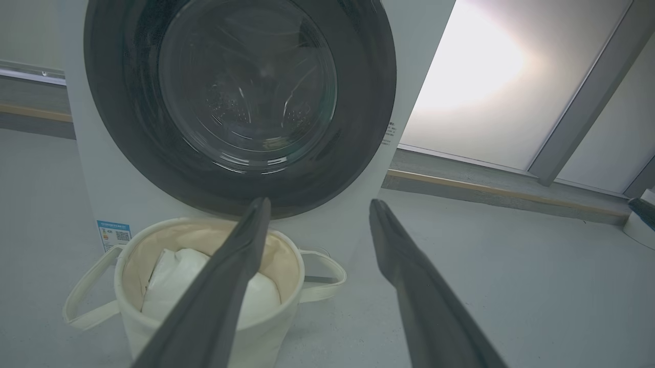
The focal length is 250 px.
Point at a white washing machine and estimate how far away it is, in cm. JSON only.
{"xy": [242, 97], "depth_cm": 47.2}
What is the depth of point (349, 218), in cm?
59.8
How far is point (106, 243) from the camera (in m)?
0.568
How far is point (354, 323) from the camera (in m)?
0.624
